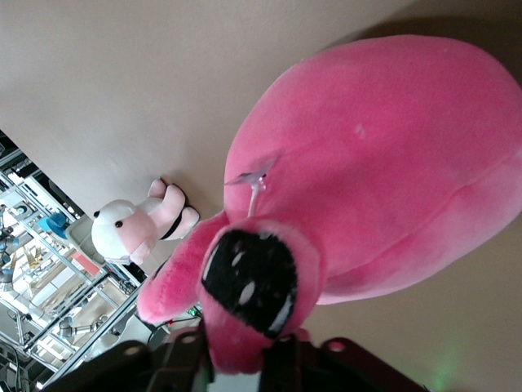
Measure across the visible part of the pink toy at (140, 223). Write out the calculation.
Physical size ≈ 17.4 cm
Edge pixels: (97, 250), (184, 196)
Size in pixels = √((184 − 97)² + (250 − 196)²) = 102 px
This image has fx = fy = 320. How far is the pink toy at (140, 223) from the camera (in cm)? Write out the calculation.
Distance = focal length × physical size / size in pixels = 320 × 17.4 / 102 = 54.6 cm
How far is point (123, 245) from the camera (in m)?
0.527
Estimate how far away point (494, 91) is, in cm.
13.8
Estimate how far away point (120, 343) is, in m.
0.112
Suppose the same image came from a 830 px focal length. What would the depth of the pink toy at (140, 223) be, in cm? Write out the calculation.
Distance = focal length × physical size / size in pixels = 830 × 17.4 / 102 = 141.6 cm
